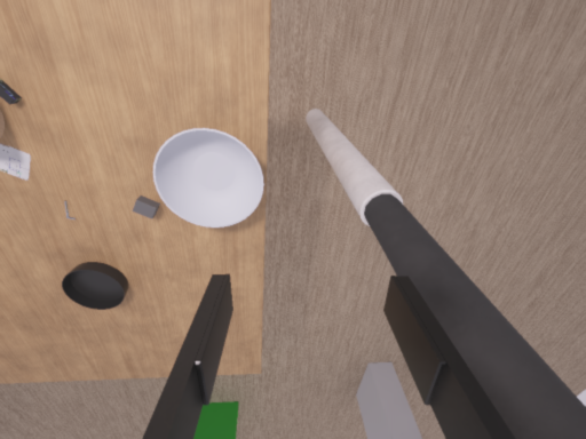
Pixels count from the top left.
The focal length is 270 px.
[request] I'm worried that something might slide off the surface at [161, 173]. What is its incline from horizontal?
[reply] 62°
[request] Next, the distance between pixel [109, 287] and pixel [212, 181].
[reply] 37.5 cm
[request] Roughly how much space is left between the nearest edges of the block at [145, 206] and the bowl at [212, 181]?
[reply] 4.9 cm
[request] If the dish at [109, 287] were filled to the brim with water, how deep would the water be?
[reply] 2.3 cm
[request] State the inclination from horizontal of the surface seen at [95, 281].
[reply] 0°
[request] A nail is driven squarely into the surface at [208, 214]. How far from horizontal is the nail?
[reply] 35°
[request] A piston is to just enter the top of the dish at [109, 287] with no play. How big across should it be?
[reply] 12.1 cm
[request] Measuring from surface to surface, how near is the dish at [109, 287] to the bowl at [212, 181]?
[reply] 24.4 cm
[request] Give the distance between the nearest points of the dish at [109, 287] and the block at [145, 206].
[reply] 17.4 cm
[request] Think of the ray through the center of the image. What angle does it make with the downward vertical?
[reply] 32°
